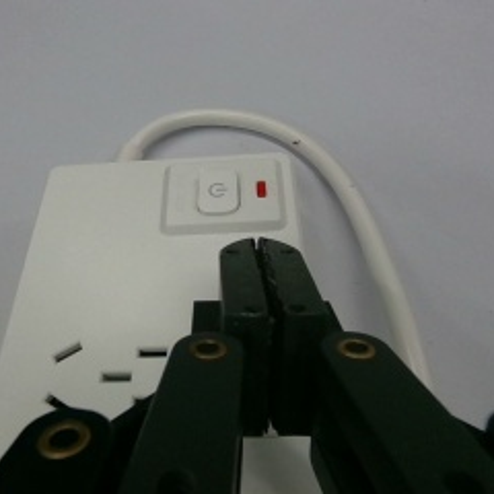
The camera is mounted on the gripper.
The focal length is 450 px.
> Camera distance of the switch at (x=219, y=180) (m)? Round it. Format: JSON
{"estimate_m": 0.14}
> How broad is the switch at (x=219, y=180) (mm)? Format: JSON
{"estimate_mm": 12}
